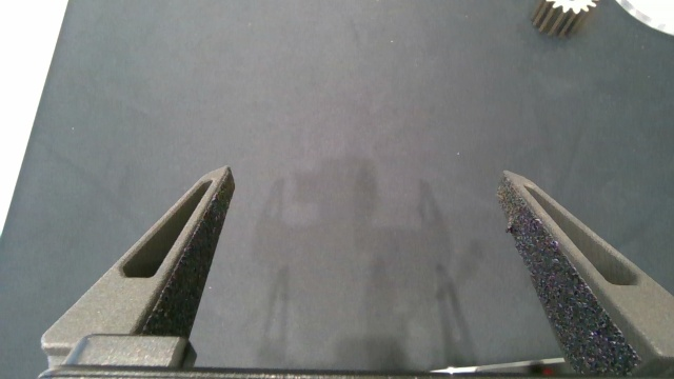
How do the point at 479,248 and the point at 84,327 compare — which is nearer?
the point at 84,327

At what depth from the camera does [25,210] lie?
0.26 metres

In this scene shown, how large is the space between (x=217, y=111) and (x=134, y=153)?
74mm

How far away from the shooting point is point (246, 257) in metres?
0.24

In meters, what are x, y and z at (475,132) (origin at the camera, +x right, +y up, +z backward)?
(0.108, 0.044, -0.265)

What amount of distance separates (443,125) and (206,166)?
0.19 metres

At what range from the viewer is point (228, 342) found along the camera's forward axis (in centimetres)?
21.7

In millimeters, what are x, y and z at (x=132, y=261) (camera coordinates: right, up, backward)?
(-48, -17, -80)

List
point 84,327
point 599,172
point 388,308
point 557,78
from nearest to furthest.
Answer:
point 84,327
point 388,308
point 599,172
point 557,78

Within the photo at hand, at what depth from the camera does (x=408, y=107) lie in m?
0.28

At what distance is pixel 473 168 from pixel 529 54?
0.12 m

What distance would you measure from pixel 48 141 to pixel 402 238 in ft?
0.98

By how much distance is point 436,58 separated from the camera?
29.4 centimetres

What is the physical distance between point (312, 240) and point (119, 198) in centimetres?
15.3

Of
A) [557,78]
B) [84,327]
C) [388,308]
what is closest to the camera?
[84,327]

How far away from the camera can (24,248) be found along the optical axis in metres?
0.25

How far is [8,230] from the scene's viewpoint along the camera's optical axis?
25.5cm

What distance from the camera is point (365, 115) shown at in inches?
10.87

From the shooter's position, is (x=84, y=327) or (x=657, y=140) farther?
(x=657, y=140)

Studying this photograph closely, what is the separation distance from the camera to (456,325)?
0.700 feet

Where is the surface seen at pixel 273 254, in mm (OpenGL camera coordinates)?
(-44, -45, -237)

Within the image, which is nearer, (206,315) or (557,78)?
(206,315)
